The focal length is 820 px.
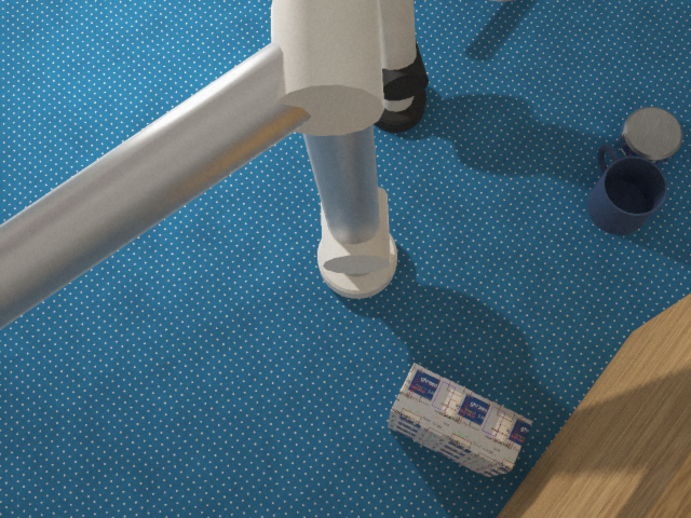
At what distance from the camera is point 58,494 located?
1.106m

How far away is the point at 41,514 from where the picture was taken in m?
1.100

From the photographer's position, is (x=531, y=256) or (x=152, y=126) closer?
(x=152, y=126)

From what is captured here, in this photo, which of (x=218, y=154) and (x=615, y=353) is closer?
(x=218, y=154)

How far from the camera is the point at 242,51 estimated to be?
50.79 inches

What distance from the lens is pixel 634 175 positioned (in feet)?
3.855

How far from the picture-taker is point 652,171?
113.4 centimetres

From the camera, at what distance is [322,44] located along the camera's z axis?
1.962ft

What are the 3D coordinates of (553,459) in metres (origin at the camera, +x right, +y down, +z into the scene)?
(0.251, 0.242, 0.990)

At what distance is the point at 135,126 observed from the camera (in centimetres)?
125.9

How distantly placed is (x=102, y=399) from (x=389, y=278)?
1.424 ft

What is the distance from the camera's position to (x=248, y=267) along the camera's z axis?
3.899ft

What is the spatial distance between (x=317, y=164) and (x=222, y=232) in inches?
17.81

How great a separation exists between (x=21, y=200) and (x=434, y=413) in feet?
2.347

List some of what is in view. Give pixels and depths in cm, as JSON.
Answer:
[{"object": "mug", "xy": [626, 191], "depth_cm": 119.7}, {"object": "can", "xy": [651, 135], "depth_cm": 118.7}, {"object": "box", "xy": [458, 423], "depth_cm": 91.4}]

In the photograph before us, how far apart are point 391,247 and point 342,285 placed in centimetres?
8.7

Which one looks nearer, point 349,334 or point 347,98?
point 347,98

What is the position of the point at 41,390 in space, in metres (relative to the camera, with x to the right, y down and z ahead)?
(-0.426, 0.184, 1.148)
